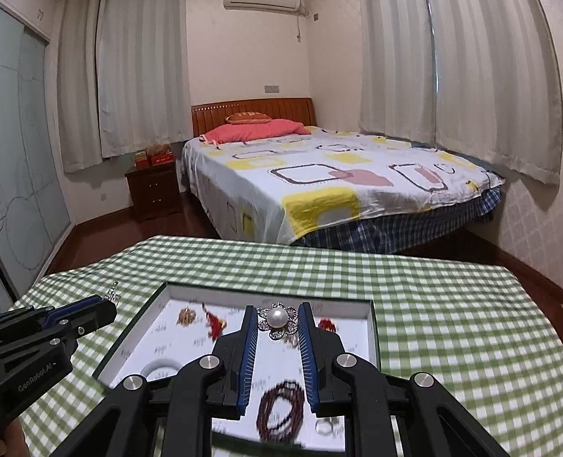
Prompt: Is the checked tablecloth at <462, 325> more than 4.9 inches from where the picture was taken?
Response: Yes.

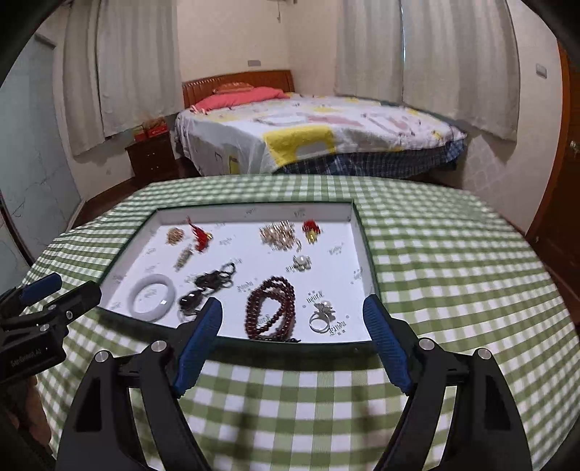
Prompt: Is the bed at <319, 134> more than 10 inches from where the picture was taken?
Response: Yes.

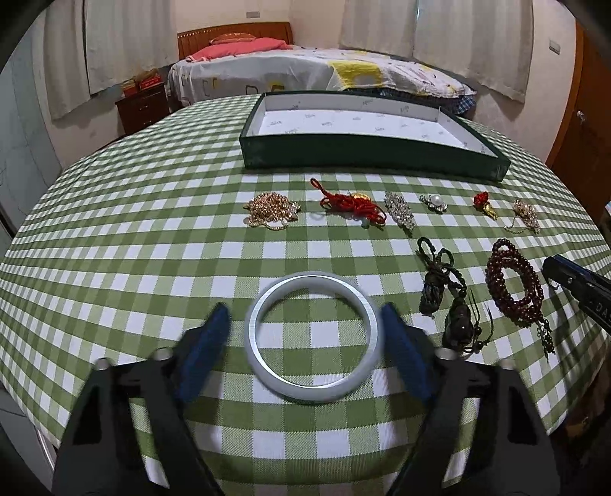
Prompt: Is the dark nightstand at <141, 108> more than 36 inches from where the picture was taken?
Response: Yes.

